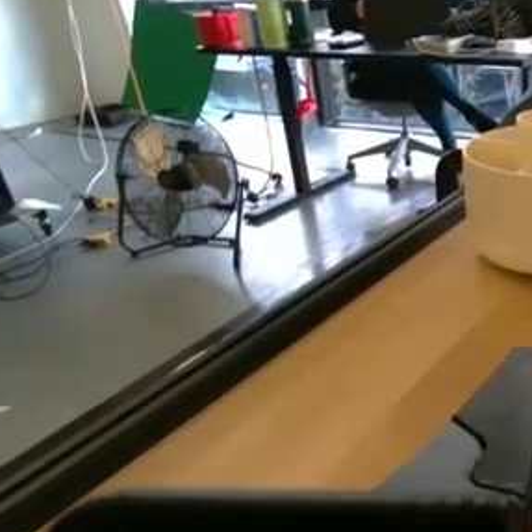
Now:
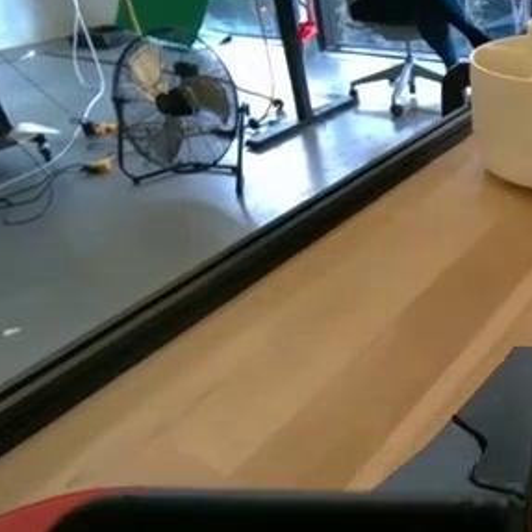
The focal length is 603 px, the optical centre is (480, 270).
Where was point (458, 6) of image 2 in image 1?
[452, 84]
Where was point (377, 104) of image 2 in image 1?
[373, 177]
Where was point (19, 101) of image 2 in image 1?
[23, 177]
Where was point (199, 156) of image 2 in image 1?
[198, 229]
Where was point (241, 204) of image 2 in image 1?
[238, 277]
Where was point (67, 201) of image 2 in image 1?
[65, 275]
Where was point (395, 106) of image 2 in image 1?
[391, 179]
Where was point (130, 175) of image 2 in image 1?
[129, 248]
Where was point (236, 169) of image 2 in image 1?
[234, 242]
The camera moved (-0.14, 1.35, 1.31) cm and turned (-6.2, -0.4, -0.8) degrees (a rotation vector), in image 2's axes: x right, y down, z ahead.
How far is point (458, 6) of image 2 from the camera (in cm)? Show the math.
In image 1: (452, 84)
Lens distortion: small
With the camera's turn undone = (452, 84) rotated by (6.2, 0.4, 0.8) degrees = (458, 9)
Parallax in y = 9 - 6 = 3 px, too small to triangulate
Depth by eye: about 271.5 cm
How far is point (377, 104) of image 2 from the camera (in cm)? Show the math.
In image 1: (373, 177)
Lens distortion: small
With the camera's turn undone = (373, 177) rotated by (6.2, 0.4, 0.8) degrees = (377, 107)
Parallax in y = 107 - 104 = 3 px, too small to triangulate
Depth by eye: about 333.0 cm
